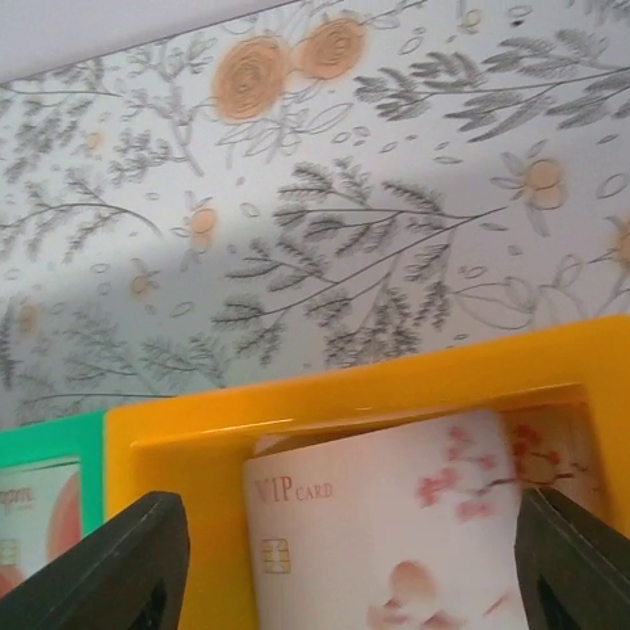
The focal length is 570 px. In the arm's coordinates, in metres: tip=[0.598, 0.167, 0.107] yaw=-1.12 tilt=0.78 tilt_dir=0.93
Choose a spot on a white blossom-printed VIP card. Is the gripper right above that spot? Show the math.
White blossom-printed VIP card: pixel (383, 505)
Going straight down, the gripper lands at: (409, 507)
Offset right in the image ≈ -0.007 m
Offset up in the image ≈ 0.000 m
Image right, in the arm's axes = (cos(yaw), sin(yaw)) = (cos(-1.12), sin(-1.12)) = (0.436, -0.900)
Image up, in the arm's axes = (-sin(yaw), cos(yaw)) = (0.900, 0.436)
Move = offset right * image right + offset up * image up = -0.007 * (0.436, -0.900) + 0.000 * (0.900, 0.436) = (-0.003, 0.006) m
Target = tip + move = (0.598, 0.167) + (-0.003, 0.006) = (0.595, 0.173) m
Length of the move = sqrt((-0.003)^2 + 0.006^2) = 0.007 m
Lined up (within 0.02 m)? 0.007 < 0.02, so yes
